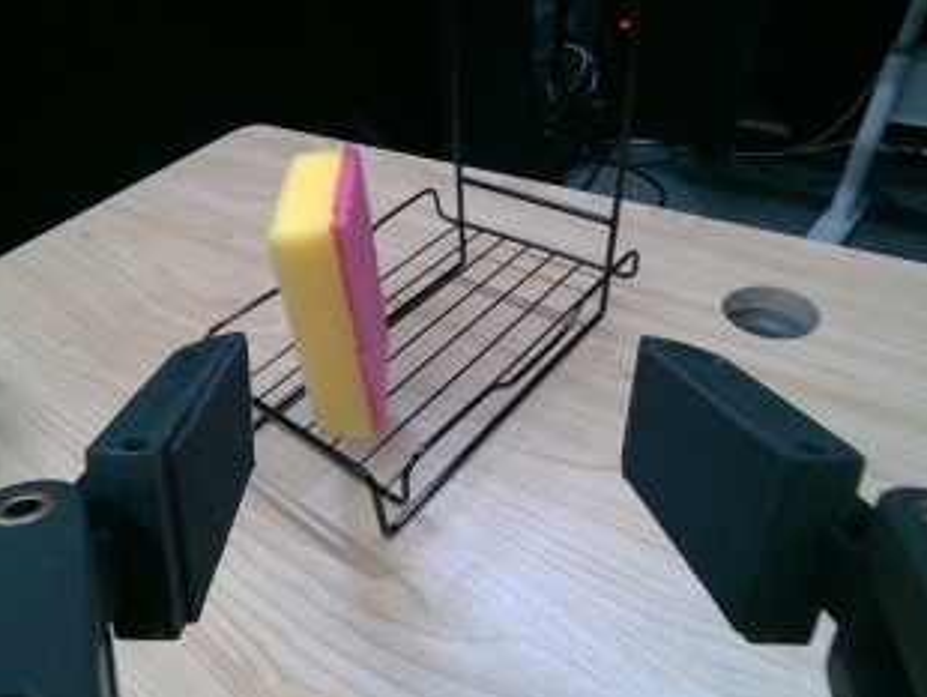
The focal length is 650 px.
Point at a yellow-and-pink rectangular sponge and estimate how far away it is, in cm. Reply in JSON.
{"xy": [333, 282], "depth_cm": 23.7}
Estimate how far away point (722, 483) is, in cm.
7.8
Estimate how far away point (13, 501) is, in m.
0.07
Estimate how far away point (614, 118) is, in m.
1.81
